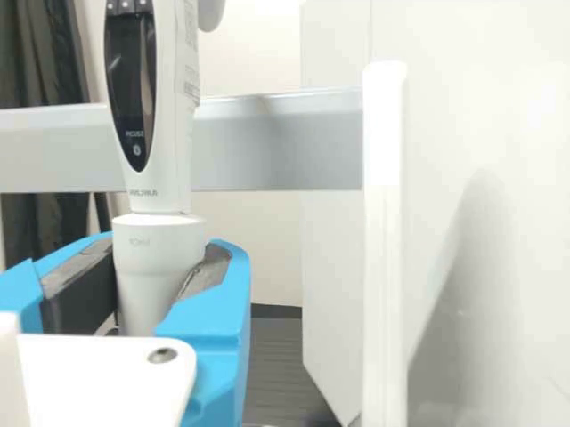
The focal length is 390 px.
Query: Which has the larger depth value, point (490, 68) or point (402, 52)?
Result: point (402, 52)
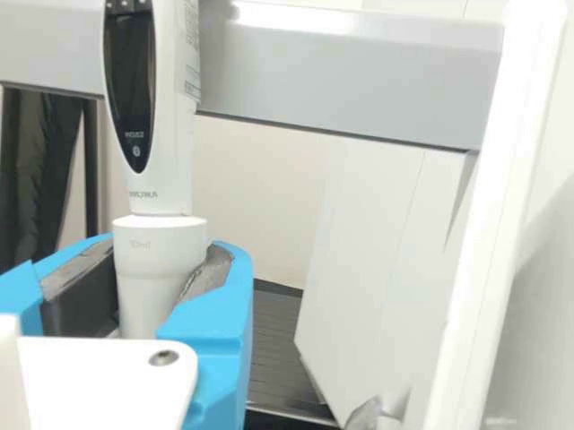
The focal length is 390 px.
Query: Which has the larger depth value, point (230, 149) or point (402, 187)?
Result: point (230, 149)
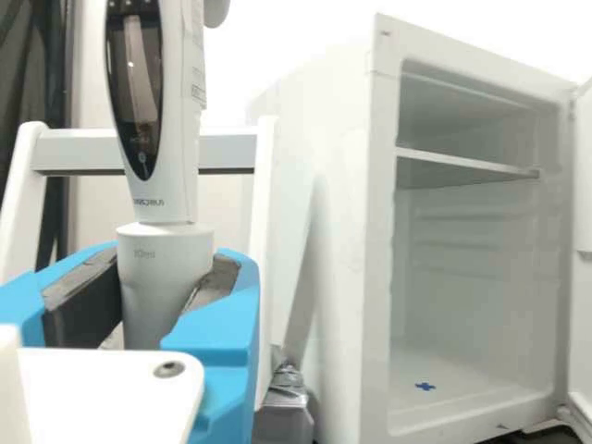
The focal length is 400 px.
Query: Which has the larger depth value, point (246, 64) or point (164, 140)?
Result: point (246, 64)
